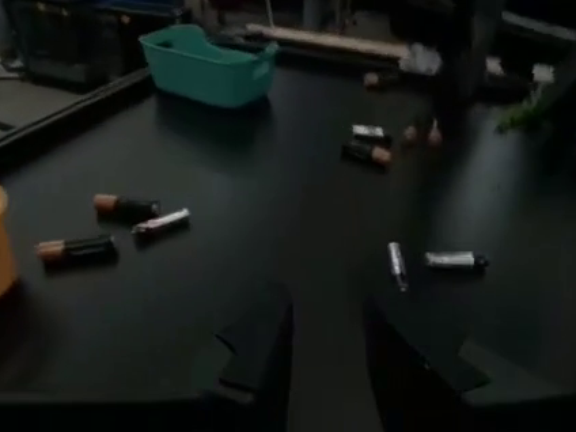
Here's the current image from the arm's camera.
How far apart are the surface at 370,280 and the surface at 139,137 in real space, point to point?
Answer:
It's about 28.4 cm.
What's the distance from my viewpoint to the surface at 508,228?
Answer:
34.9 cm or so.
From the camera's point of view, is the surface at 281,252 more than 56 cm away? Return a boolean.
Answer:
False
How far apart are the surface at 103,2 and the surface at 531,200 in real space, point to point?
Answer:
That's roughly 265.8 cm.
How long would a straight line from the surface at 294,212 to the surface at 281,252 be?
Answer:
They're about 5.0 cm apart.
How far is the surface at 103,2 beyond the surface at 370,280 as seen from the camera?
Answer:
Looks like 213.1 cm.
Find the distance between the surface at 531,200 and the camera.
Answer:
Maybe 38.6 cm.
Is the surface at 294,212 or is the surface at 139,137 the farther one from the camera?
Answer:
The surface at 139,137 is further away.
